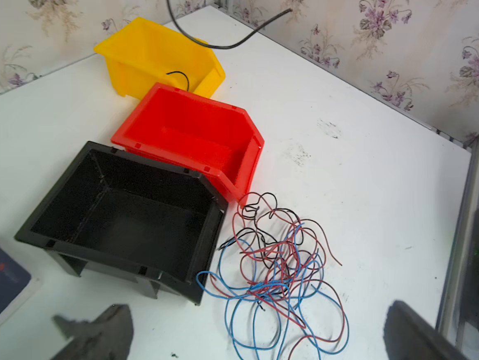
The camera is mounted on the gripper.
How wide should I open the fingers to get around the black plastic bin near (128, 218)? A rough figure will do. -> ~12 centimeters
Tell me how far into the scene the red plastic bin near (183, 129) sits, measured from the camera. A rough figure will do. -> ~45 centimeters
